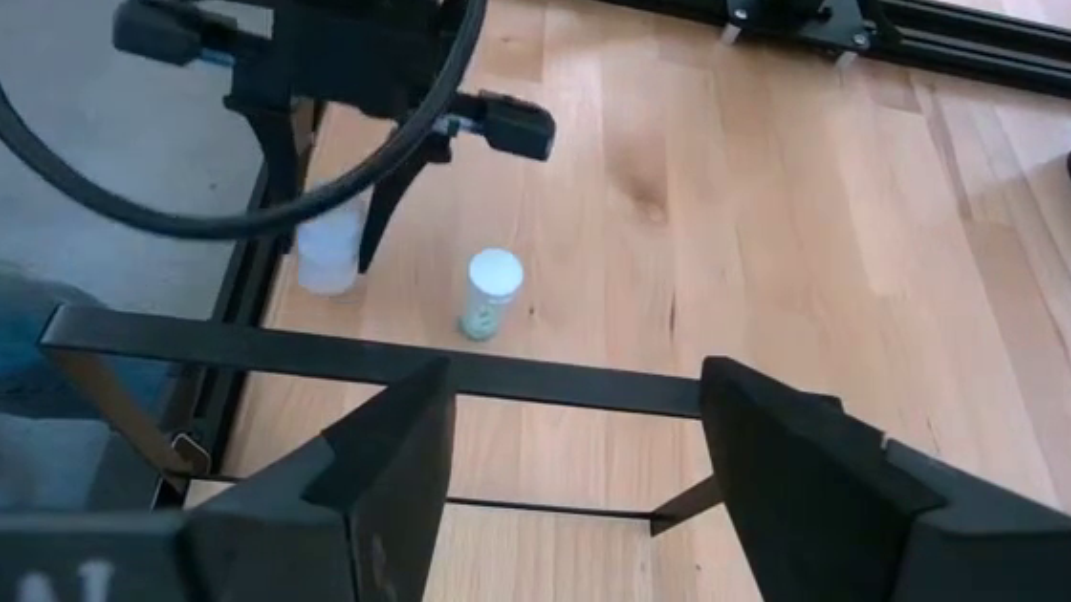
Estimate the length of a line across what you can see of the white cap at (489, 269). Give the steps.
Actual size: about 2.6 cm
Edge pixels: (471, 260), (519, 284)
Apparent size = sqrt((519 - 471)^2 + (284 - 260)^2) = 54 px
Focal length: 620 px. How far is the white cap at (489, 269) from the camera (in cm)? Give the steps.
Distance from the camera = focal length * actual size / apparent size = 620 * 2.6 / 54 = 29.9 cm
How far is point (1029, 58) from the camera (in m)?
0.567
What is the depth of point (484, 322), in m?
0.331
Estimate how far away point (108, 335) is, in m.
0.137
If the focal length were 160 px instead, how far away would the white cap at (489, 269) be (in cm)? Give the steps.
Distance from the camera = focal length * actual size / apparent size = 160 * 2.6 / 54 = 7.7 cm
